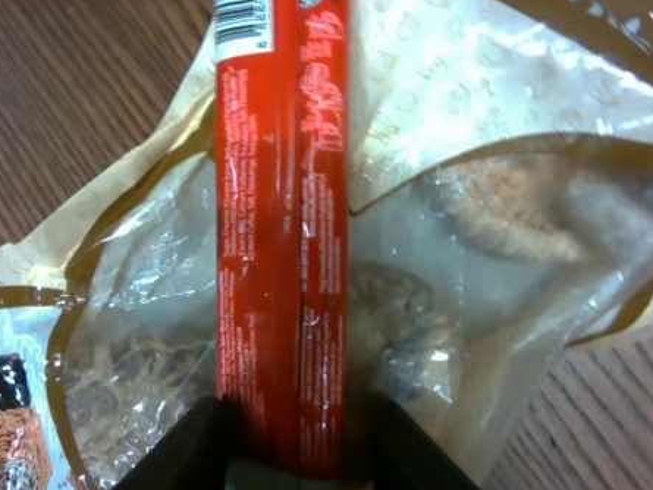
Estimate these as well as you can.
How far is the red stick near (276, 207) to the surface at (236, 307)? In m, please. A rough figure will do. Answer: ~0.02 m
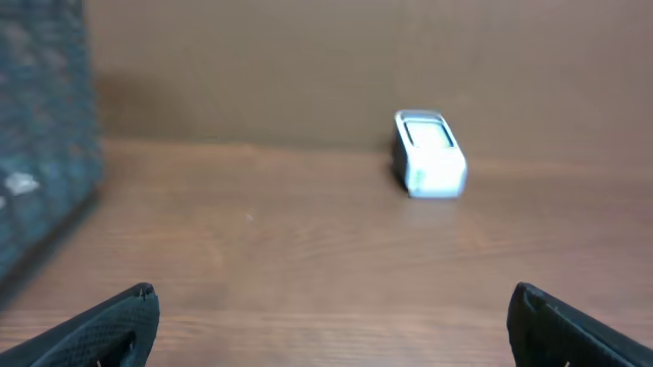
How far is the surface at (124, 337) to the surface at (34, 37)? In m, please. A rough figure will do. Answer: ~0.30 m
